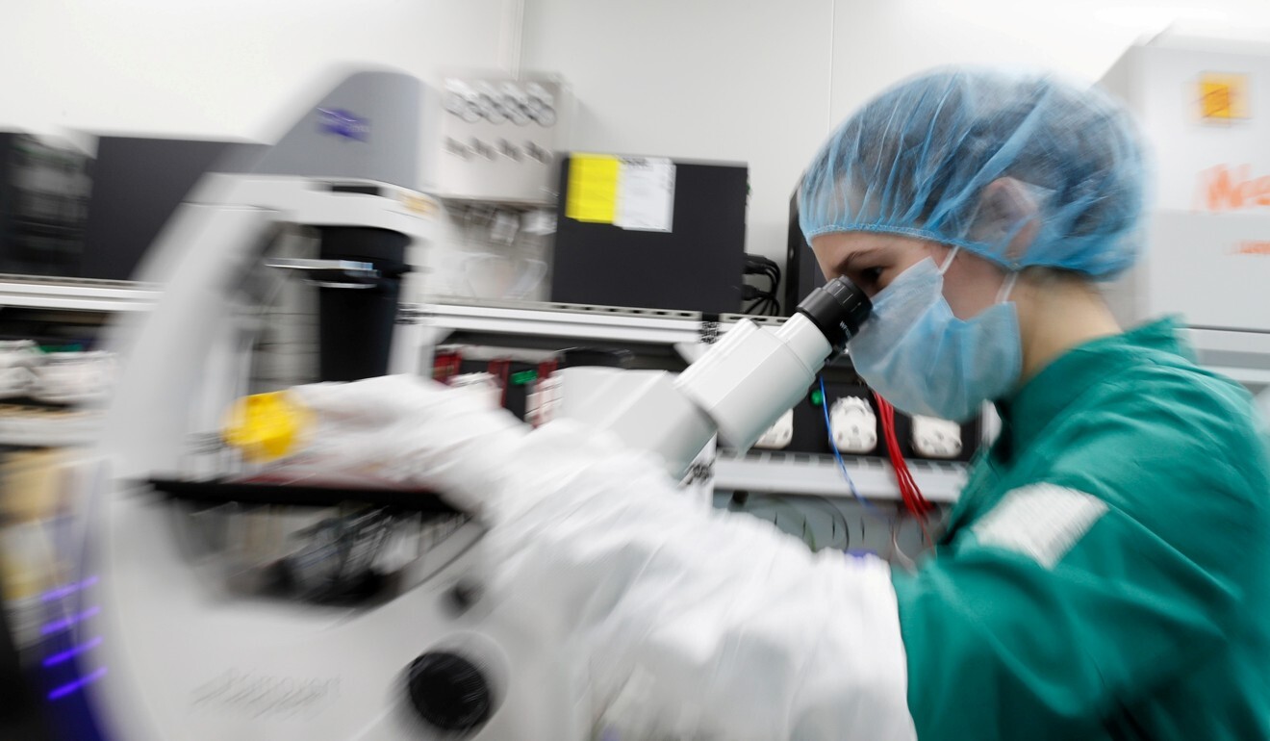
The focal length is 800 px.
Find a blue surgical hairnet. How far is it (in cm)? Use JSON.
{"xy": [987, 171], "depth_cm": 52.2}
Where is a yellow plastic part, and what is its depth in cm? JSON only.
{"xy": [266, 426], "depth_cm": 44.0}
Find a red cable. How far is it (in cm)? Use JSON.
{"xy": [901, 468], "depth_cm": 92.3}
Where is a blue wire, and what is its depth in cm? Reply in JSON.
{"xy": [840, 454], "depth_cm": 95.2}
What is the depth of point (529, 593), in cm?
37.6
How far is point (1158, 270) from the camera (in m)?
0.796
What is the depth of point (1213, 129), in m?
0.809
